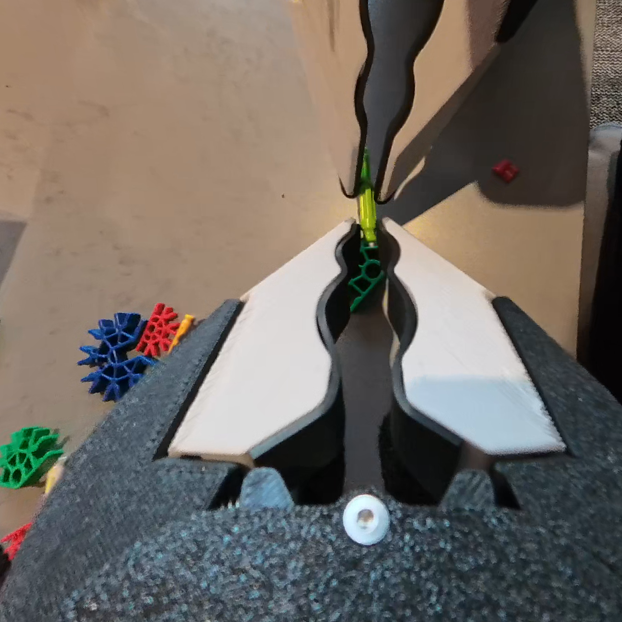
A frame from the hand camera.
In camera coordinates, point (x=156, y=358) has a depth of 19.3 cm.
The camera sees point (x=63, y=115) at a depth of 21.9 cm.
Checking point (x=190, y=261) against point (x=347, y=71), the farther from the camera turns out to be point (x=190, y=261).
The 3D distance between point (x=347, y=71) and point (x=117, y=197) comes to 14.0 cm.
The depth of point (x=511, y=78) is 15.2 cm.
The z-distance from the camera to point (x=279, y=2) is 18.7 cm.
The range from the camera to point (x=117, y=197) is 20.6 cm.
A straight line from point (x=156, y=358) to point (x=279, y=2) would be 18.1 cm long.
